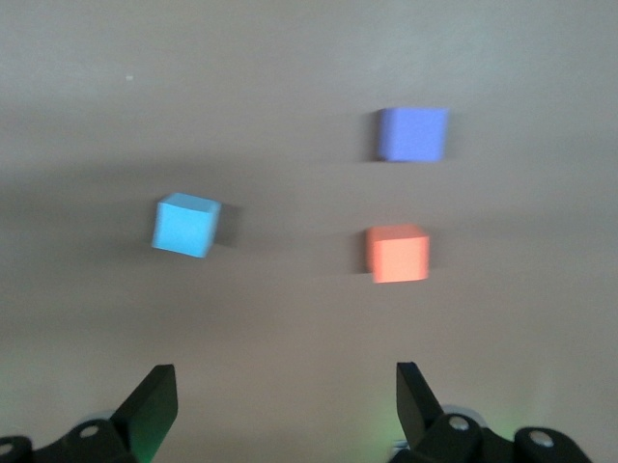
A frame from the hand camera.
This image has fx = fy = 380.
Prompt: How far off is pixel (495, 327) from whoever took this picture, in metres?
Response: 0.588m.

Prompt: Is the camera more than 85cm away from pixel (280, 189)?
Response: No.

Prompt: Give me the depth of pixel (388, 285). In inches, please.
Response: 22.0in.

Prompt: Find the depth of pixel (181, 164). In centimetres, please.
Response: 49.3cm.

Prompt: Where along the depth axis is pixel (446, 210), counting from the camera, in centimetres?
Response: 52.2cm.

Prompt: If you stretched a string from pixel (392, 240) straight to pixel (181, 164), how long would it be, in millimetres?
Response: 294mm.

